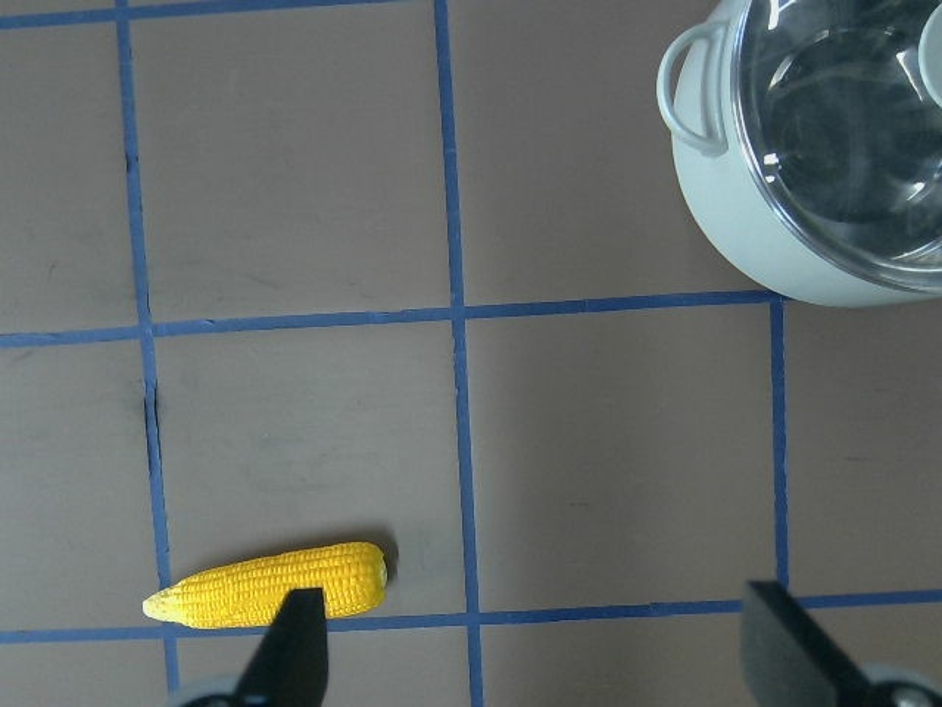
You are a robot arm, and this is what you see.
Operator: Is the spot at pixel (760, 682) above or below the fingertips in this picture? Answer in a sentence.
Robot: The spot at pixel (760, 682) appears below the fingertips in the picture.
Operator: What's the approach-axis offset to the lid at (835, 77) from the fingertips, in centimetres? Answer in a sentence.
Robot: The forward offset of the lid at (835, 77) from the gripper's fingertips along the tool axis is 32.1 centimetres.
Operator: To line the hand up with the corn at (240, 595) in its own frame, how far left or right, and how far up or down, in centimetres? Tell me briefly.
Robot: The gripper should go 18.1 centimetres left and 14.9 centimetres down.
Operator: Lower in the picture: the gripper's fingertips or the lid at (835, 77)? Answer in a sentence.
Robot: The gripper's fingertips are lower in the picture.
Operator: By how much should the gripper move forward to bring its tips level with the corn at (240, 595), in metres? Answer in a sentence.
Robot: In the gripper's forward direction, the gap from the tips to the corn at (240, 595) measures 0.315 metres.
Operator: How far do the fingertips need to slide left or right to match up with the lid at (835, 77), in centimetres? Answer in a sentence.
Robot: Measured sideways from the fingers, the position of the lid at (835, 77) is 23.1 centimetres right.
